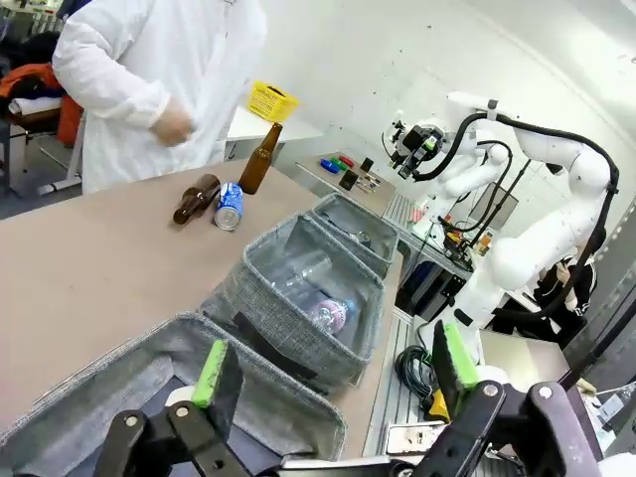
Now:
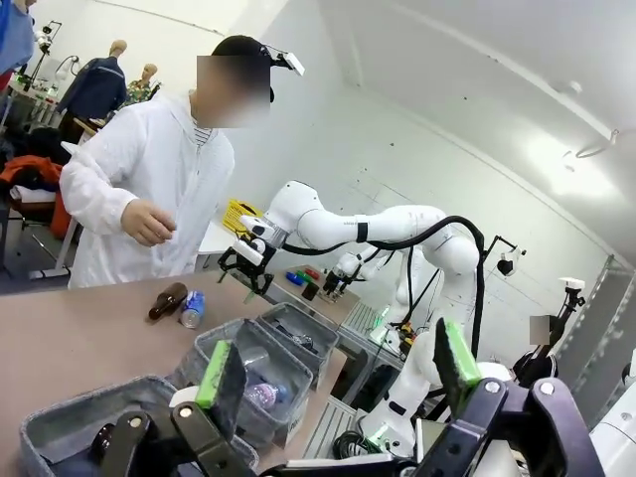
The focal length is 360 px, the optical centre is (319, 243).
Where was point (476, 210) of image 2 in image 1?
[519, 102]
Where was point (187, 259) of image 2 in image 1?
[213, 145]
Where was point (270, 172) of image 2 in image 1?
[297, 55]
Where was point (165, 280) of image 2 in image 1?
[191, 173]
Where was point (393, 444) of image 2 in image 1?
hidden
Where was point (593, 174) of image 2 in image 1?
out of view
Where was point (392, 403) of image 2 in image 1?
[457, 311]
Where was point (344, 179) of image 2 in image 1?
[377, 62]
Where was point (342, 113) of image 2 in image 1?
out of view
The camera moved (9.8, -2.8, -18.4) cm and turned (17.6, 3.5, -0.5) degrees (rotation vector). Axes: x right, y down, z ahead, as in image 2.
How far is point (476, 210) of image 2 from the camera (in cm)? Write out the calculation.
Match in image 1: (519, 102)
Lens distortion: too large to triangulate
Depth ≈ 317.8 cm
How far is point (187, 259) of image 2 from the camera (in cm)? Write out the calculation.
Match in image 1: (213, 145)
Lens distortion: too large to triangulate
Depth ≈ 113.0 cm
